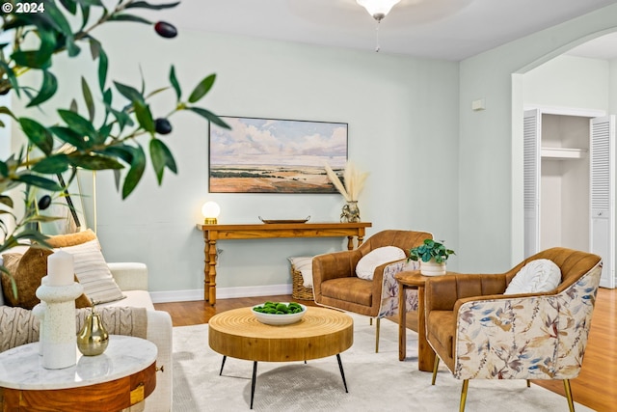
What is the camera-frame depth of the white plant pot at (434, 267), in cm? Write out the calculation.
Edge pixels: (419, 268), (445, 267)
Physical size parallel to the image plane ≈ 16.8 cm
Size in the image = √((445 - 419)² + (268 - 267)²) = 26 px
Focal length ≈ 530 px
Depth = focal length · physical size / size in the image = 530 · 16.8 / 26 = 342.5 cm
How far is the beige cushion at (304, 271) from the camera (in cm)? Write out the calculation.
Edge pixels: (304, 256), (304, 287)
Physical size parallel to the image plane ≈ 33.0 cm
Size in the image = 287 - 256 = 31 px
Depth = focal length · physical size / size in the image = 530 · 33.0 / 31 = 564.2 cm
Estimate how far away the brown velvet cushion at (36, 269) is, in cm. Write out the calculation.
Edge pixels: (3, 301), (90, 301)
Physical size parallel to the image plane ≈ 36.0 cm
Size in the image = 90 - 3 = 87 px
Depth = focal length · physical size / size in the image = 530 · 36.0 / 87 = 219.3 cm
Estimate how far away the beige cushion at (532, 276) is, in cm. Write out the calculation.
Edge pixels: (509, 282), (561, 279)
Physical size parallel to the image plane ≈ 27.3 cm
Size in the image = √((561 - 509)² + (282 - 279)²) = 52 px
Depth = focal length · physical size / size in the image = 530 · 27.3 / 52 = 278.2 cm
